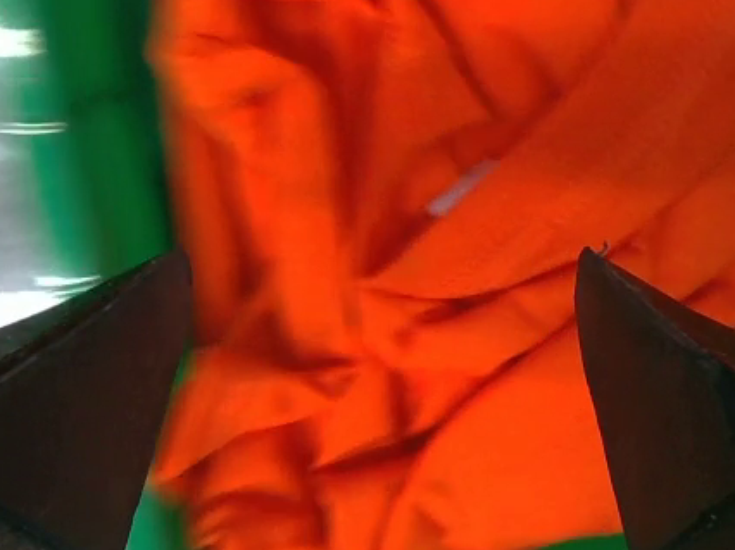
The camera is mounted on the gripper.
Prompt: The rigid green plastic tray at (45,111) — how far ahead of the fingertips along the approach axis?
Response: 3.0 centimetres

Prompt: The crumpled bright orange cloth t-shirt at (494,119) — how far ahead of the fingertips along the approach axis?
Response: 6.5 centimetres

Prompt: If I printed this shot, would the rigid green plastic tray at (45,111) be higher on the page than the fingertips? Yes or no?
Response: yes

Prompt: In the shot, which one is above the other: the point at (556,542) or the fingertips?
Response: the fingertips

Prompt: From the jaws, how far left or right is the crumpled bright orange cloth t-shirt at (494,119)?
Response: right by 3.2 centimetres

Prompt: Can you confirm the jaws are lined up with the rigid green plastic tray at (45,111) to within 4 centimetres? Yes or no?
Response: no

